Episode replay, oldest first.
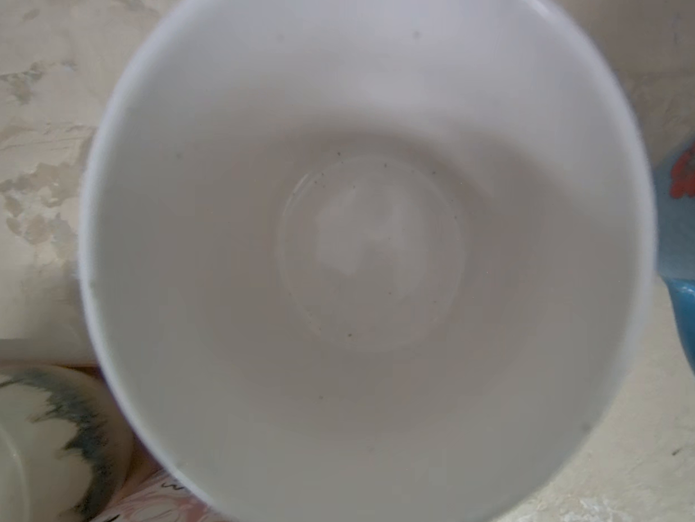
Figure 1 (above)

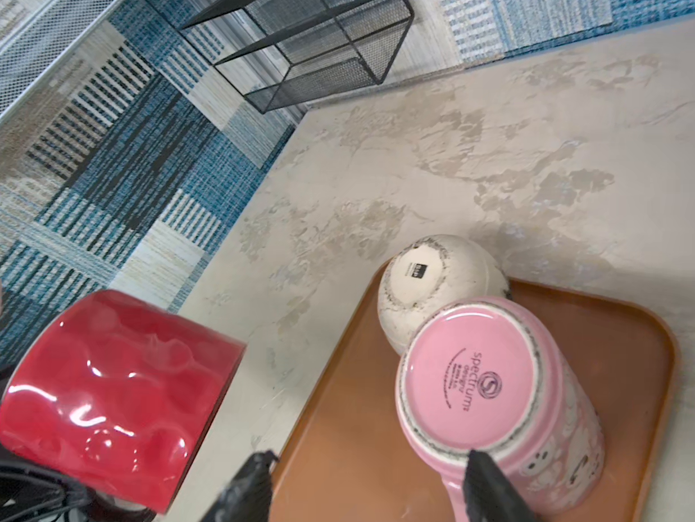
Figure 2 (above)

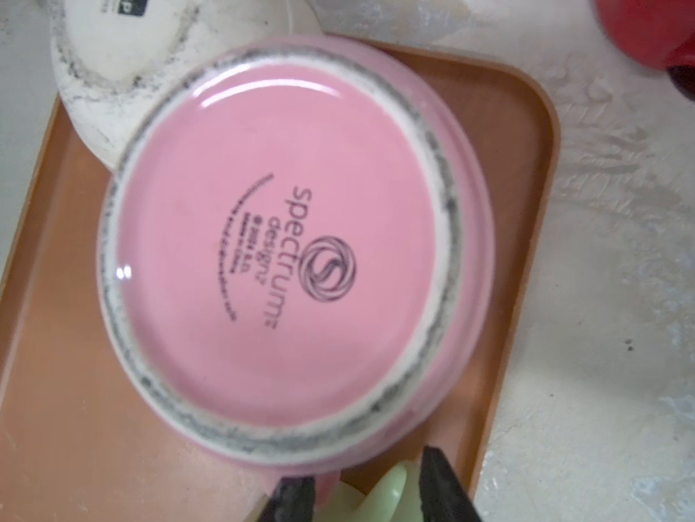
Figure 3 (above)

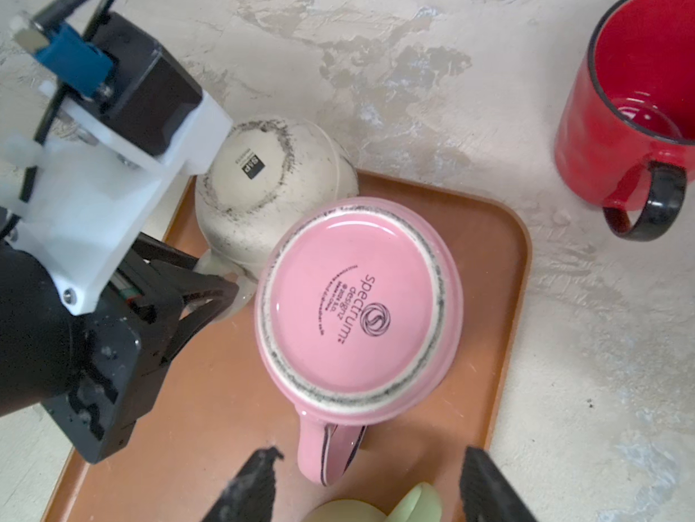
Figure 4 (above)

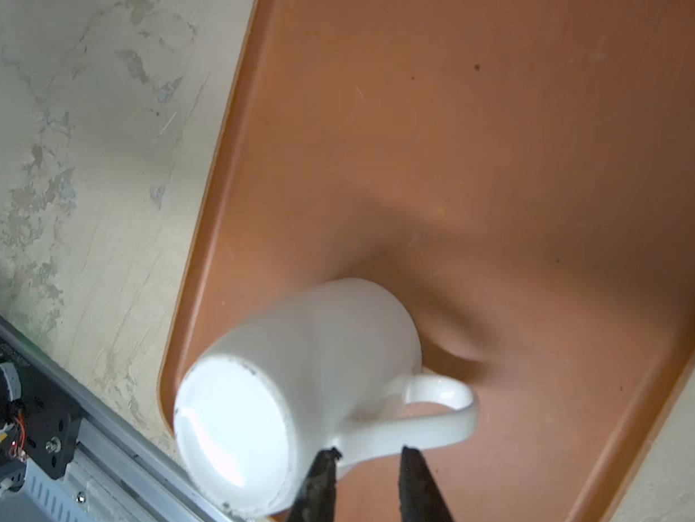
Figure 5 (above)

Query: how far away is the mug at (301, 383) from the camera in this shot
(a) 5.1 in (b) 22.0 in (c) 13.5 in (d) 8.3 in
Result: (a)
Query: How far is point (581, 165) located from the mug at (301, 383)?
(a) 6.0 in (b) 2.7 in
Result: (a)
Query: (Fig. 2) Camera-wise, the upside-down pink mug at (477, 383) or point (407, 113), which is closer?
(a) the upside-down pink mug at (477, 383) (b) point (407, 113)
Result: (a)
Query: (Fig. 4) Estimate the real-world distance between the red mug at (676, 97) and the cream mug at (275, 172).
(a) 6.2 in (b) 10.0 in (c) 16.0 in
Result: (b)
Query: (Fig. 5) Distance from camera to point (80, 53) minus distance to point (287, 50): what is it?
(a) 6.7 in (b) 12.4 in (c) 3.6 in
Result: (c)
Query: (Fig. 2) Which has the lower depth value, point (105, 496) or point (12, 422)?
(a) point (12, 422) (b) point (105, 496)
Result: (a)
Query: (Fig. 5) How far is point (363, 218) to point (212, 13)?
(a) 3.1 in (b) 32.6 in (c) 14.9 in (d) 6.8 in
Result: (d)
